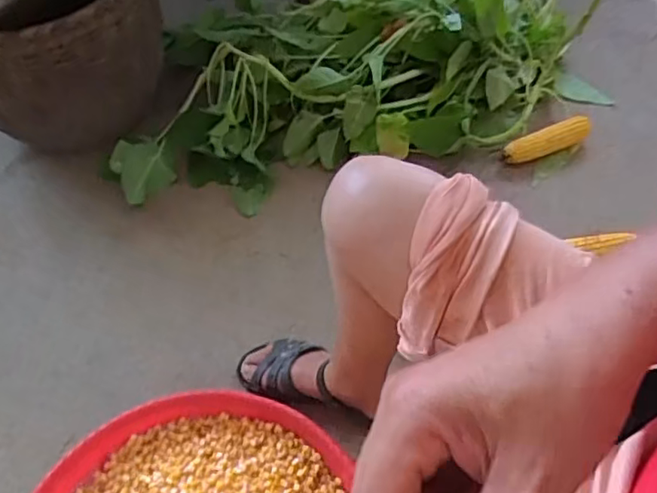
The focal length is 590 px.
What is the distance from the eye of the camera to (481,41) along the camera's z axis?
1.13 meters

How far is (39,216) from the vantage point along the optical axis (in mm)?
1069

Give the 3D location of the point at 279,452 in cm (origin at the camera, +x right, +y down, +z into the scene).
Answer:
(-6.8, 28.4, 81.7)

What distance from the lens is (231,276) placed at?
3.328 ft

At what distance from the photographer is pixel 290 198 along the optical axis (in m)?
1.09

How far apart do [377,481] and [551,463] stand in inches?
2.32

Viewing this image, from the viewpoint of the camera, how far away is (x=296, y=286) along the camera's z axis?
1018mm

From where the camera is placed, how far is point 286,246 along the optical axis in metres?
1.05

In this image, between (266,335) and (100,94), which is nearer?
(266,335)

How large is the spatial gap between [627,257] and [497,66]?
1.02m

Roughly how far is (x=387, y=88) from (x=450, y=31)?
156mm

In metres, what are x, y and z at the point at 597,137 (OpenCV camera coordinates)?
(0.523, -0.212, 1.155)

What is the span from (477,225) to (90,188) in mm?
874

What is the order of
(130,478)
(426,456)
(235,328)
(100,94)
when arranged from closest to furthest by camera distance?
1. (426,456)
2. (130,478)
3. (235,328)
4. (100,94)

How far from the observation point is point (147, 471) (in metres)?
0.81

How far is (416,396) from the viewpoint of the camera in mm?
212

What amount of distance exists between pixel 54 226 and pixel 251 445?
544mm

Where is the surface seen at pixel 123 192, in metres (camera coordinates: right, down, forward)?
(-0.375, -0.099, 1.088)

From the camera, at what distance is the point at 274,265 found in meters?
1.03

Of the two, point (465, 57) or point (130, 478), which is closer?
point (130, 478)

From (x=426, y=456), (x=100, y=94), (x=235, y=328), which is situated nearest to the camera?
(x=426, y=456)

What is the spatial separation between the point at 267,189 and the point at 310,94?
194 millimetres
